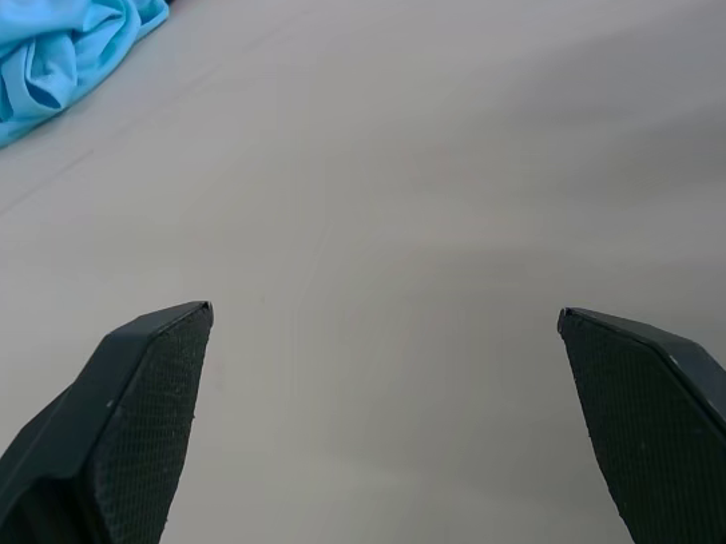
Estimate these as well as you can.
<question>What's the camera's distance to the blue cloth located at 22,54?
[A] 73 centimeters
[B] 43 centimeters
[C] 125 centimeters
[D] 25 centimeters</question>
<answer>B</answer>
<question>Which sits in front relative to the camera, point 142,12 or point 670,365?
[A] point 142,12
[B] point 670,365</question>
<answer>B</answer>
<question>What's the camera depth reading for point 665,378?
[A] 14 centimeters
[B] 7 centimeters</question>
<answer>B</answer>
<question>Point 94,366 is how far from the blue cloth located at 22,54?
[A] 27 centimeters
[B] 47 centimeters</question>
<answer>B</answer>
